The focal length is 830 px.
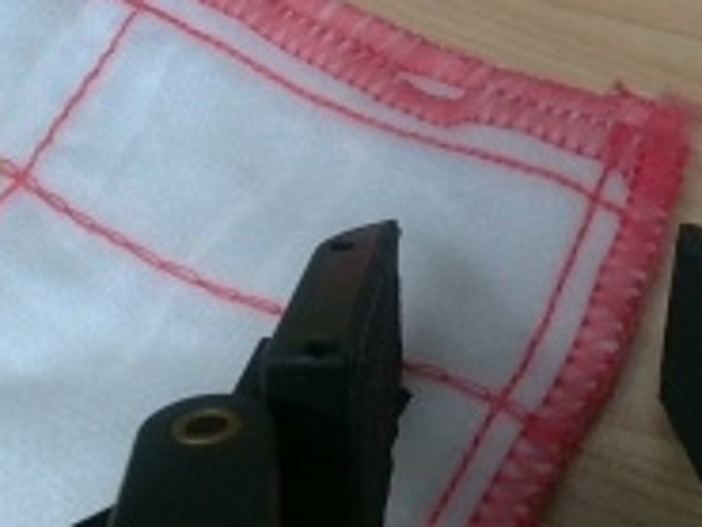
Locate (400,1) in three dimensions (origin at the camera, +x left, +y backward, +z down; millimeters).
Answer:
(-9, -143, -46)

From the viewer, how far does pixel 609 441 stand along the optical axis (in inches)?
4.16

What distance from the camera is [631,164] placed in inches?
4.68

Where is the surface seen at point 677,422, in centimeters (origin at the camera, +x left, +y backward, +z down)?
(-4.2, -10.2, 2.1)

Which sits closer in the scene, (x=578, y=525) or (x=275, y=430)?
(x=275, y=430)

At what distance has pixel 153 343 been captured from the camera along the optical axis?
0.120 m

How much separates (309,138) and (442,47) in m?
0.028

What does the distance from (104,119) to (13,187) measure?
1.7 cm

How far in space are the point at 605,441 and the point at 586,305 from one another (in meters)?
0.019

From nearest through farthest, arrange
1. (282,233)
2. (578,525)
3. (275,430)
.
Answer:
(275,430)
(578,525)
(282,233)

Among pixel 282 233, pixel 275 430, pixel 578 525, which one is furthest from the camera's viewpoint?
pixel 282 233

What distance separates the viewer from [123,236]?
0.127 metres

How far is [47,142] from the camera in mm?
135

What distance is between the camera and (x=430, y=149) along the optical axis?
128 millimetres

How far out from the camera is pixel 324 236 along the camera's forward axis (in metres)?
0.122

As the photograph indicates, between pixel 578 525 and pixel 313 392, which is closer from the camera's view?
pixel 313 392

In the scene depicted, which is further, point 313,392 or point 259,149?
point 259,149

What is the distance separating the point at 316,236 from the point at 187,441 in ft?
0.177

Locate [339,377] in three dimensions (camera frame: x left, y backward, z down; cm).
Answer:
(0.1, -7.1, 1.0)

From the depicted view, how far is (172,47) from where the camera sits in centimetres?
13.9

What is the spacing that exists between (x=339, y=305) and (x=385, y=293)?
1.1 centimetres

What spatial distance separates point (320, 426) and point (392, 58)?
7.9 cm

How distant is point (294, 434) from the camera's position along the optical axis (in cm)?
7.3
